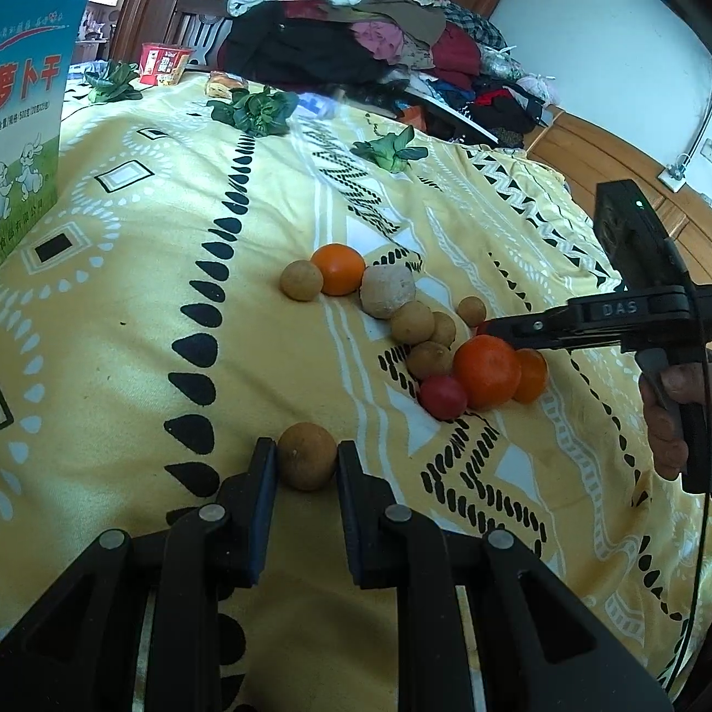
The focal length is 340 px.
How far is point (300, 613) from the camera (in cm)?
7.7
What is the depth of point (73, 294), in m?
0.114
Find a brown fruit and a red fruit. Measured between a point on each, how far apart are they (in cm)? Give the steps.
Brown fruit: at (306, 448), depth ~ 10.6 cm
Red fruit: at (441, 394), depth ~ 16.4 cm
Offset in the image plane ~ 6.9 cm
Depth offset = 16.4 - 10.6 = 5.8 cm
Distance = sqrt(offset in the image plane**2 + depth offset**2) = sqrt(6.9**2 + 5.8**2) = 9.0 cm
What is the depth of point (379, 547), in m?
0.068
